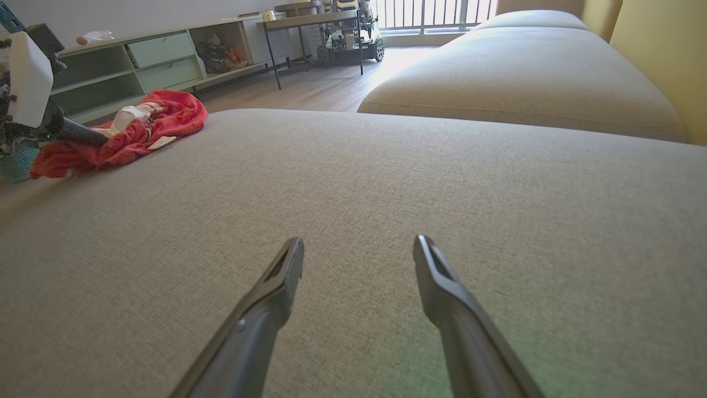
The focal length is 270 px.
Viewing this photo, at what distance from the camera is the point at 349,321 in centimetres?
12.4

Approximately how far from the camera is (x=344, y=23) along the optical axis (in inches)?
106.96

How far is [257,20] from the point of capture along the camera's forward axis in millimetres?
2248

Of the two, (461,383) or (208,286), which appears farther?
(208,286)

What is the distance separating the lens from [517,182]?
7.38 inches

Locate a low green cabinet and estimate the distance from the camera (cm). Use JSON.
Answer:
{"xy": [138, 60], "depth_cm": 163.8}

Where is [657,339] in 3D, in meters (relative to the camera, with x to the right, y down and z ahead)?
(0.118, 0.046, 0.099)

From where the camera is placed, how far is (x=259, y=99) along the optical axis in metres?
2.032

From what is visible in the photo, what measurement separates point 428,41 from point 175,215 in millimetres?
3915

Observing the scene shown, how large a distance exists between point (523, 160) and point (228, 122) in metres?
0.375

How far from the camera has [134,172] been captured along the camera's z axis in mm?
286

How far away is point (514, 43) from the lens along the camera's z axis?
81.0 centimetres

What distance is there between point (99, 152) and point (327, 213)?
312 mm

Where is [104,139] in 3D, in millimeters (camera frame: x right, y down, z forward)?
(-291, -96, 307)

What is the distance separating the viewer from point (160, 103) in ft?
1.246

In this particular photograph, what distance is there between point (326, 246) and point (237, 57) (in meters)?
2.777

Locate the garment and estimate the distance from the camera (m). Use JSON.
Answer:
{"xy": [127, 132], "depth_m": 0.314}

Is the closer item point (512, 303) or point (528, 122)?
point (512, 303)

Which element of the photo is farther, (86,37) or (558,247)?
(86,37)
